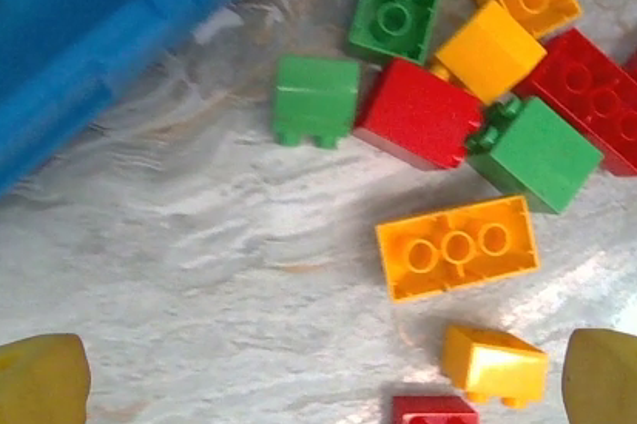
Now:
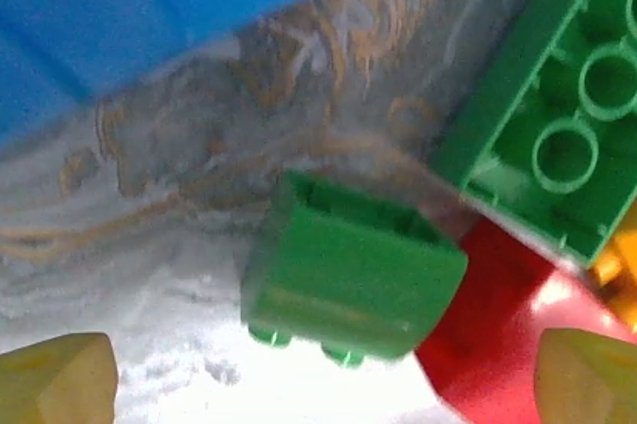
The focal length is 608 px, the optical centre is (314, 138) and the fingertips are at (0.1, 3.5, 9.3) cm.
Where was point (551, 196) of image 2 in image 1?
[395, 38]
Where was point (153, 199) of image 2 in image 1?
[217, 98]
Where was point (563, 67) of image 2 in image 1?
out of view
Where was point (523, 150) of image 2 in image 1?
[375, 21]
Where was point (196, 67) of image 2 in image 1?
[223, 32]
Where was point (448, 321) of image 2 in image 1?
[364, 99]
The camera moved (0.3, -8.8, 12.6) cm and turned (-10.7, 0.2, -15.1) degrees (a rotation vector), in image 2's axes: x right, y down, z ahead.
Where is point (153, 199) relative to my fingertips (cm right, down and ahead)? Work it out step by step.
Match in image 1: (217, 98)
Lens distortion: small
With the camera's turn undone = (217, 98) rotated by (10.7, -0.2, 15.1) degrees = (241, -43)
Parallax in y = -43 - 199 = -242 px
Pixels from centre = -43 - 138 = -181 px
Depth = (focal length × move down - pixels from centre × move ahead) / parallax = (608 × (-8.8) - (-181) × 12.6) / (-242) = (-5350.4 - (-2280.6)) / (-242) = -3069.8 / (-242) = 12.7 cm
Right of the camera = (x - centre x) × depth / focal length = (153 - 314) × 12.7 / 608 = -3.4 cm
Down from the camera = (y - centre y) × depth / focal length = (199 - 138) × 12.7 / 608 = 1.3 cm
Offset = (right, down, depth) - fingertips = (-3.4, 1.3, 12.7) - (0.1, 3.5, 9.3) = (-3.5, -2.2, 3.4) cm
Would closing now pinch that exact spot? no
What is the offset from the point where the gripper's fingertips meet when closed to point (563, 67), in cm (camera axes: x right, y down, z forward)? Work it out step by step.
Match in image 1: out of view, so can't triangulate
Depth ≈ 11.3 cm
Right of the camera = (x - centre x) × depth / focal length = (563 - 314) × 11.3 / 608 = 4.6 cm
Down from the camera = (y - centre y) × depth / focal length = (67 - 138) × 11.3 / 608 = -1.3 cm
Offset = (right, down, depth) - fingertips = (4.6, -1.3, 11.3) - (0.1, 3.5, 9.3) = (4.5, -4.8, 2.0) cm
Would closing now pinch that exact spot? no
